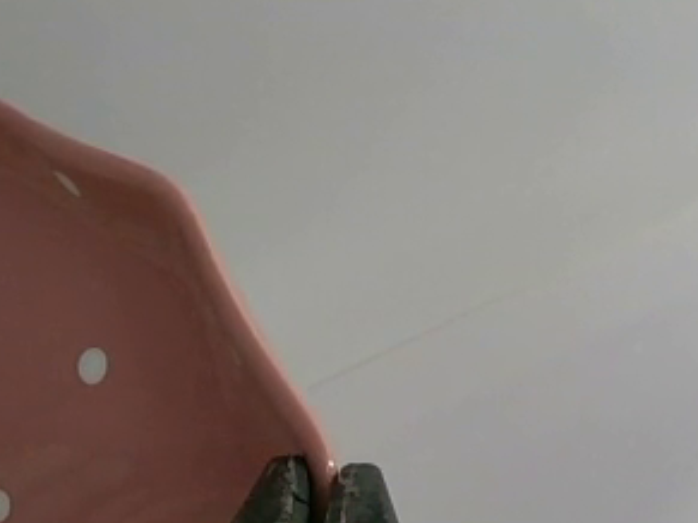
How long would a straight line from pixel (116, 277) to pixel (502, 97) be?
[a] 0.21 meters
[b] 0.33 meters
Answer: b
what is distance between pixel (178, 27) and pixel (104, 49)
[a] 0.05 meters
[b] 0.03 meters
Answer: b
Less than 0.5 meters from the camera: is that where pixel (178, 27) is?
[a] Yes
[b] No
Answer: a
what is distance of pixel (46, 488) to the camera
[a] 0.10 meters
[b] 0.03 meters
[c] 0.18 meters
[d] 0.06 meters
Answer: c
